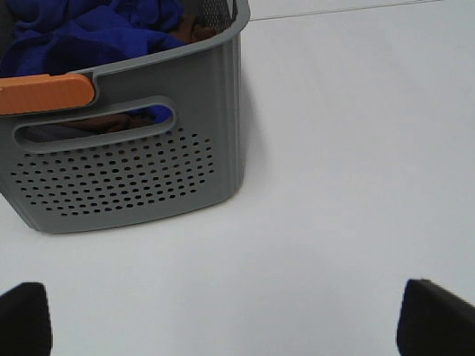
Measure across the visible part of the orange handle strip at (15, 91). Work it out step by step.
Actual size: about 2.5 cm
Endpoints: (15, 77), (17, 113)
Size in pixels = sqrt((17 - 15)^2 + (113 - 77)^2) = 36 px
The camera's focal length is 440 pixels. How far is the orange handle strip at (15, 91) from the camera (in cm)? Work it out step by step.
Depth = focal length * actual size / size in pixels = 440 * 2.5 / 36 = 30.6 cm
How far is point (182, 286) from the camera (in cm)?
40.5
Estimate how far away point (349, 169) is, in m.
0.482
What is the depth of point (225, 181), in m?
0.440
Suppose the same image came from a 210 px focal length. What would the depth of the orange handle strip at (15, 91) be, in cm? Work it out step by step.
Depth = focal length * actual size / size in pixels = 210 * 2.5 / 36 = 14.6 cm
